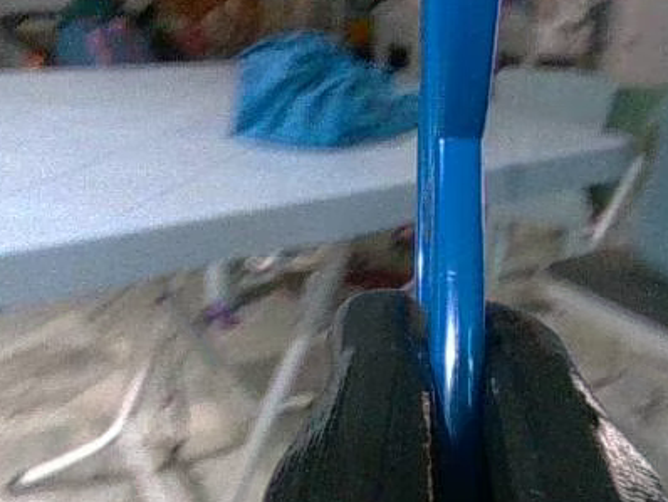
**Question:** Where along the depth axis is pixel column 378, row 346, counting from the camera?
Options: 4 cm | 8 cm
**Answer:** 8 cm

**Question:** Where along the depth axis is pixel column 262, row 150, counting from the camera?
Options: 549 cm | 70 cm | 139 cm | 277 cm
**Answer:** 70 cm

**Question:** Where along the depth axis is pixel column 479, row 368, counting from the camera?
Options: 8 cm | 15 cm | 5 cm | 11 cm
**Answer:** 8 cm

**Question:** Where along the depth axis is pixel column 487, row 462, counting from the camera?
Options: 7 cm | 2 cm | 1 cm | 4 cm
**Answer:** 7 cm

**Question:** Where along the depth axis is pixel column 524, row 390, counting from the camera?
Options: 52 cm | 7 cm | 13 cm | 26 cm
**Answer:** 7 cm

